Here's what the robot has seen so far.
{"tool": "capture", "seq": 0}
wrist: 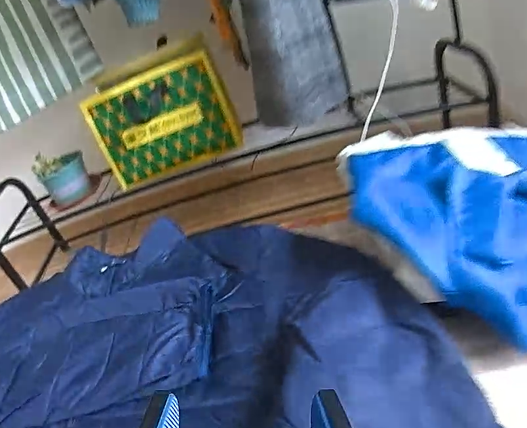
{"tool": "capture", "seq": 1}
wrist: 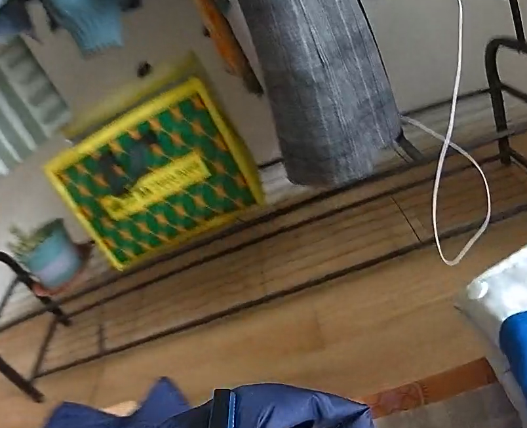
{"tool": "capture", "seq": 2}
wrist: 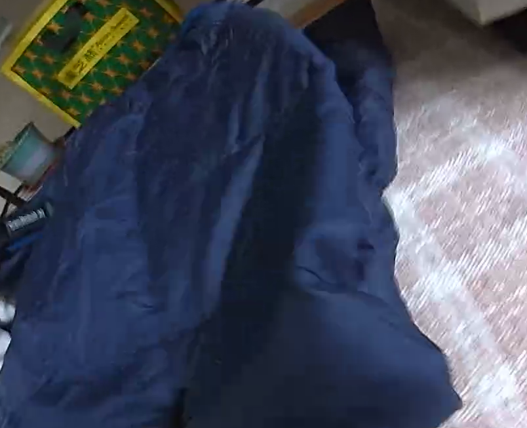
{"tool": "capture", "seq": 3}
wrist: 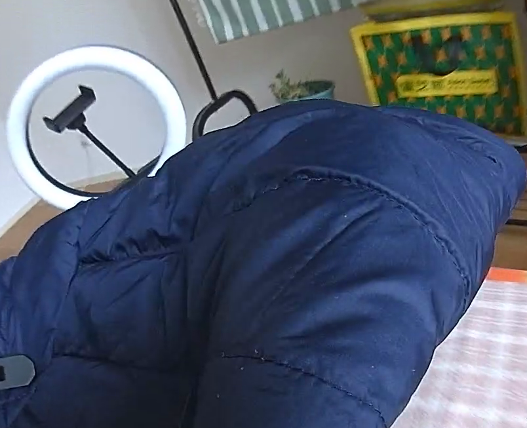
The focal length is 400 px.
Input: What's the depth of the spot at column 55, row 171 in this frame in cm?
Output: ~242.8 cm
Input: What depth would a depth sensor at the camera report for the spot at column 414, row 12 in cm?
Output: ~71.0 cm
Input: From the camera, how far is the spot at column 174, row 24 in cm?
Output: ~142.3 cm
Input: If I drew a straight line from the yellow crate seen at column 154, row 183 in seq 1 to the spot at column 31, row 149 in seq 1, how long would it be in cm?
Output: ~28.3 cm
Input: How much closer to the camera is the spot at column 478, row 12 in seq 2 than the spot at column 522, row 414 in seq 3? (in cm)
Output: 8.0 cm
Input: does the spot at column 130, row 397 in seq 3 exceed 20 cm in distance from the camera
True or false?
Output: false
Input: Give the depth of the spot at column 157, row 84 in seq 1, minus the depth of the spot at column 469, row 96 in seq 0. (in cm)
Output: -29.5 cm
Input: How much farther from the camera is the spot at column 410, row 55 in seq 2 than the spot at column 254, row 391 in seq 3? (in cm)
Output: 11.2 cm
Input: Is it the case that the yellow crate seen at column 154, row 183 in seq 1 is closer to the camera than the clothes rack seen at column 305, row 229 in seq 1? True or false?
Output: true
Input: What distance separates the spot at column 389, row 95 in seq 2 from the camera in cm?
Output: ~17.5 cm
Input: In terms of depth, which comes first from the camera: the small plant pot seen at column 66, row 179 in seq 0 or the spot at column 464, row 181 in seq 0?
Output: the spot at column 464, row 181 in seq 0
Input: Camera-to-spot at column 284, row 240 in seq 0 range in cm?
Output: ~44.3 cm
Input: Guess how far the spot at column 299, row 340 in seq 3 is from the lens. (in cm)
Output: ~9.3 cm
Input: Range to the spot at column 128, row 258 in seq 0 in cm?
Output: ~52.9 cm
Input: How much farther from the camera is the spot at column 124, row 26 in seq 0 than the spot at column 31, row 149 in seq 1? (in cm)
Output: 26.1 cm
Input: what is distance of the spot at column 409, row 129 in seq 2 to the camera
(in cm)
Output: ~16.5 cm
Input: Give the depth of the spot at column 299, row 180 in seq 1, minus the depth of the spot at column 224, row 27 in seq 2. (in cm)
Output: 31.6 cm
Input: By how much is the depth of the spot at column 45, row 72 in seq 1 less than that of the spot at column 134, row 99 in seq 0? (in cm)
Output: 22.2 cm
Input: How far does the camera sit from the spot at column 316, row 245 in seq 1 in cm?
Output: ~95.7 cm
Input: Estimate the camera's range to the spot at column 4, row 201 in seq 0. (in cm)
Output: ~147.5 cm
